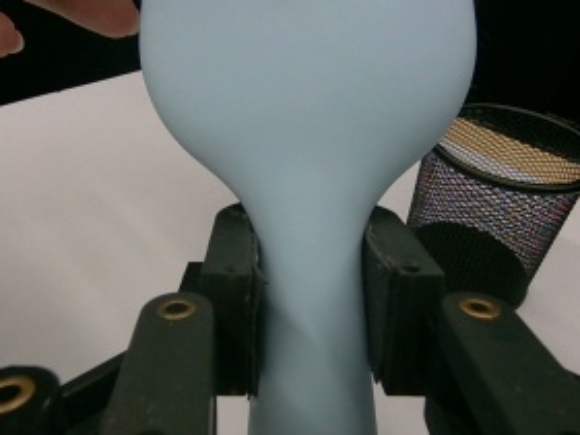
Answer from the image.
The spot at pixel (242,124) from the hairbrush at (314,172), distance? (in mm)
17
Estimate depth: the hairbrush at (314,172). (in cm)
8.9
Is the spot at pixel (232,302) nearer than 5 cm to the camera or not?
nope
